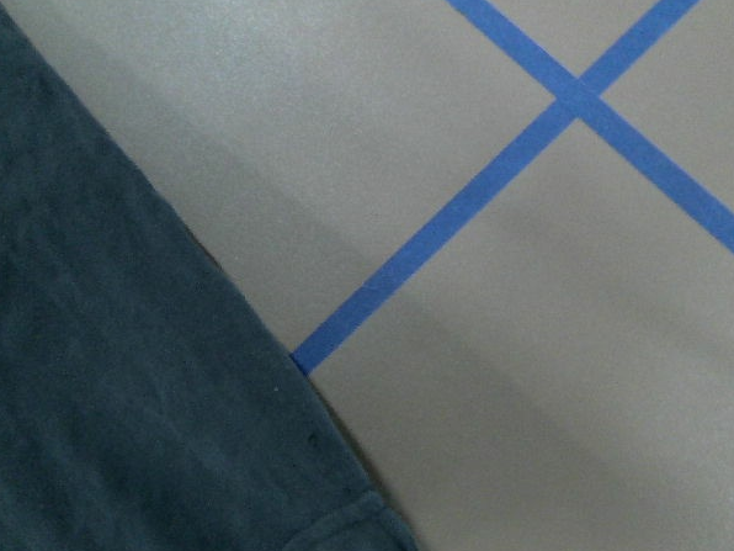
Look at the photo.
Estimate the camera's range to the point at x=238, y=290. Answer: Around 209 millimetres.
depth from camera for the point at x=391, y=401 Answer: Around 197 millimetres.
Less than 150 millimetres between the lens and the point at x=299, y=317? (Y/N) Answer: N.
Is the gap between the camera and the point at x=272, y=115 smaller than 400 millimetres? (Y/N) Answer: Y.
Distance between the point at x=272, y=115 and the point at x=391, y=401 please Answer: Around 116 millimetres.
